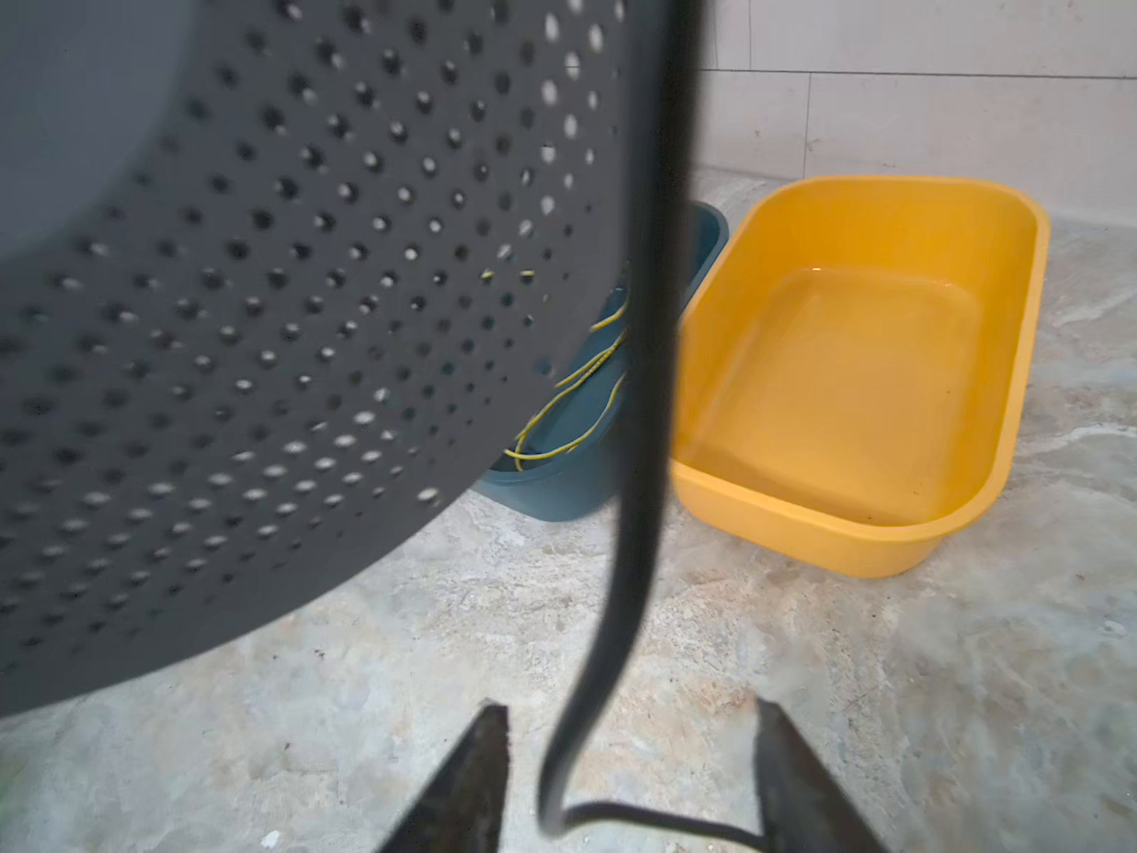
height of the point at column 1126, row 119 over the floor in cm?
~4.7 cm.

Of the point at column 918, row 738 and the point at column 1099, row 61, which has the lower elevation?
The point at column 918, row 738.

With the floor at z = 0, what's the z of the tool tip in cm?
~14.3 cm.

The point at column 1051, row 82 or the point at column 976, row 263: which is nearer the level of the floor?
The point at column 976, row 263.

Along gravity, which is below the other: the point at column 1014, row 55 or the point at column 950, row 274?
The point at column 950, row 274.

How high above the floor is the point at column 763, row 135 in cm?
~1.8 cm.

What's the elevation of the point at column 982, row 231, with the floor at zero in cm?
~4.6 cm.

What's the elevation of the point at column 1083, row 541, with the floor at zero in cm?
~0.0 cm.

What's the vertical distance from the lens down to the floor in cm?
~24.6 cm.

